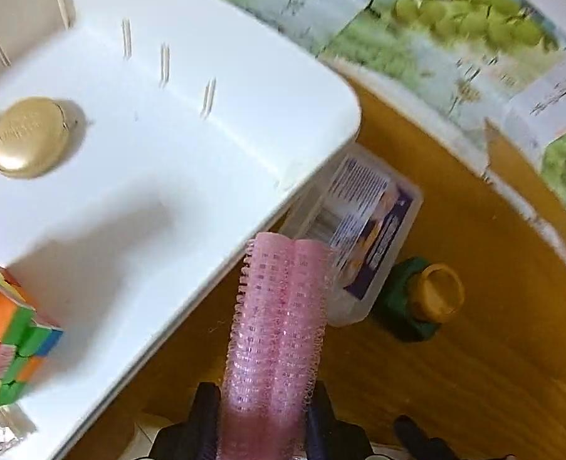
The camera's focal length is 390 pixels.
**Question:** In terms of depth, which comes first from the camera: point (377,123) or point (239,106)? Reply in plain English.
**Answer:** Checking point (377,123) against point (239,106), the one with less depth is point (239,106).

**Question:** Need to know if point (27,426) is further from the camera than point (42,141).
**Answer:** no

**Question:** Distance of point (239,106) relative to point (558,228)? Reply in plain English.
**Answer:** The estimated distance from point (239,106) to point (558,228) is 0.29 meters.

**Question:** Depth to point (558,228), please. Reply in plain English.
**Answer:** The scene depth at point (558,228) is 0.29 meters.

**Question:** Given point (62,294) and point (264,428), return the one farther from the camera. Reply in plain English.
**Answer:** Between point (62,294) and point (264,428), the more distant from the lens is point (62,294).

